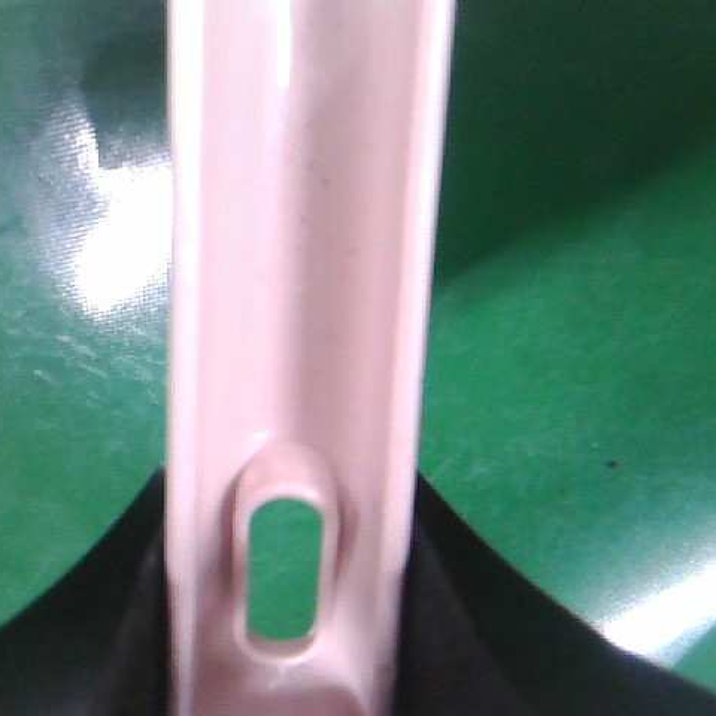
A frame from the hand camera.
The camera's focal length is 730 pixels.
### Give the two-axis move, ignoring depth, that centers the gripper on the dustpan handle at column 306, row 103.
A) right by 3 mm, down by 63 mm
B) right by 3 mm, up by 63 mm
B)

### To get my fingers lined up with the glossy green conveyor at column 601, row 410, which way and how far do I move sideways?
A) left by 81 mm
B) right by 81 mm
B)

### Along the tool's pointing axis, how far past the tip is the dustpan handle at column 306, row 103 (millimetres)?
10 mm

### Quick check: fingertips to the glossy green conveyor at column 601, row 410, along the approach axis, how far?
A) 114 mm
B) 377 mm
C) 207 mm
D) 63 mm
D)

